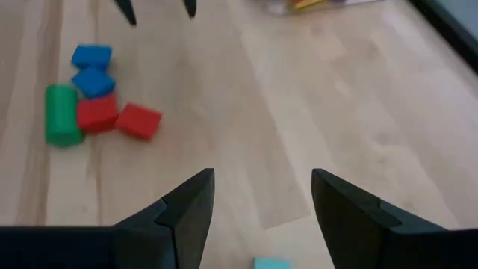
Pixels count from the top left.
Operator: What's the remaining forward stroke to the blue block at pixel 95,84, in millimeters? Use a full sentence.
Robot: The approach depth from the fingertips to the blue block at pixel 95,84 is about 168 millimeters.
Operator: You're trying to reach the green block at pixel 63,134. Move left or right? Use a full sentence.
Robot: To reach the green block at pixel 63,134, the hand has to go left.
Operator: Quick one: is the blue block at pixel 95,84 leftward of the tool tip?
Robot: Yep
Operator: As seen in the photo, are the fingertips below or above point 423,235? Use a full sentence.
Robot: In the photo, the fingertips are above point 423,235.
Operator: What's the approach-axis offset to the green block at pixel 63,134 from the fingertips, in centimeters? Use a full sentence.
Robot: The fingertips would draw level with the green block at pixel 63,134 after a forward move of 12 centimeters.
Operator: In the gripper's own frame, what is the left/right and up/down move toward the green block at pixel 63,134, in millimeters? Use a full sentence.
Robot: In gripper coordinates, pointing the fingers straight at the green block at pixel 63,134 calls for a shift of 180 millimeters left and 24 millimeters down.
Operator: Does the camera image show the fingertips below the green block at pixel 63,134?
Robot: Yep.
